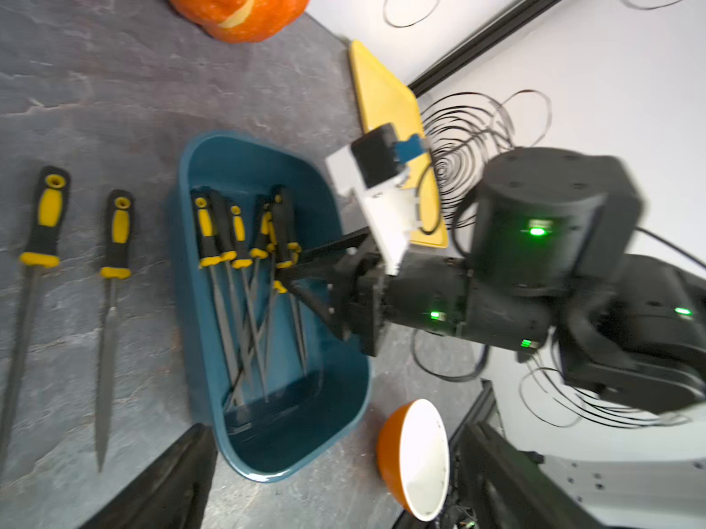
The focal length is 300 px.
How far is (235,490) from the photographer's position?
0.758ft

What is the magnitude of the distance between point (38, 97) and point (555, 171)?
326 mm

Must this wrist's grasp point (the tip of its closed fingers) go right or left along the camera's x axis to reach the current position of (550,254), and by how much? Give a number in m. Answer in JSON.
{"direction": "right", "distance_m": 0.104}

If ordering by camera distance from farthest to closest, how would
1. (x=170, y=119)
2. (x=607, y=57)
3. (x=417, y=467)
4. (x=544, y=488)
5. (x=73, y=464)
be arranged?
(x=607, y=57) > (x=417, y=467) > (x=170, y=119) > (x=73, y=464) > (x=544, y=488)

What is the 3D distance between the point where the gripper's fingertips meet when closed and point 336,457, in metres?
0.271

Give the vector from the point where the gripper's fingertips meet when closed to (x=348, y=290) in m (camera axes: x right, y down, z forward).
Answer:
(0.001, -0.033, 0.125)

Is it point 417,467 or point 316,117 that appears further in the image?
point 316,117

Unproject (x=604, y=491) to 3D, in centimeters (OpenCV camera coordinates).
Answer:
(28.5, 24.2, 34.8)

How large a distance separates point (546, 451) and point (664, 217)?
512mm

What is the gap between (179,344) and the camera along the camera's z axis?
224 mm

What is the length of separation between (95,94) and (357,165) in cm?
21.2

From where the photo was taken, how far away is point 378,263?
225 millimetres

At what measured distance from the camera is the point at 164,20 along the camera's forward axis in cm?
28.1

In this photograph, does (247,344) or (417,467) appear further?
(417,467)

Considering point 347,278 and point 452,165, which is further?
point 452,165

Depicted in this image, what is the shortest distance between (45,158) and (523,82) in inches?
32.56

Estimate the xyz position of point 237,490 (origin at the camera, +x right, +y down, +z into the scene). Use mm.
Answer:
(-94, 172, 232)

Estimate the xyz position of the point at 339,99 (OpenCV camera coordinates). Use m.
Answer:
(-0.025, -0.263, 0.507)

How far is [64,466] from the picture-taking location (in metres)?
0.161

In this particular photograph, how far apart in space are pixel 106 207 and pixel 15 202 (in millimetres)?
46

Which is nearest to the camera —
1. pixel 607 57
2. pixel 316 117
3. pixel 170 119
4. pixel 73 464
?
pixel 73 464

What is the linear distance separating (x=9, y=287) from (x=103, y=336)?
0.054 metres

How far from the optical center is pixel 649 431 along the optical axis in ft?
1.958

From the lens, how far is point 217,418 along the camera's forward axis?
0.577 ft

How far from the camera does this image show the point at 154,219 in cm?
23.1

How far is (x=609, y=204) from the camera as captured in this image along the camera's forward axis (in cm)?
14.1

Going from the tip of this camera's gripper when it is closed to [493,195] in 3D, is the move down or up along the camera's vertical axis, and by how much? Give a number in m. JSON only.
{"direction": "up", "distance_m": 0.084}
